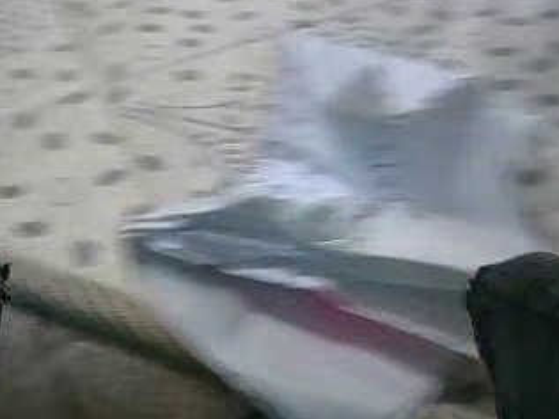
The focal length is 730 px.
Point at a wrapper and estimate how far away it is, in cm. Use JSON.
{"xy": [352, 240], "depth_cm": 13.4}
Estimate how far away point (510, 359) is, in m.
0.093
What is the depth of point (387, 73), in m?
0.143
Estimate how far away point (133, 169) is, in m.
0.199
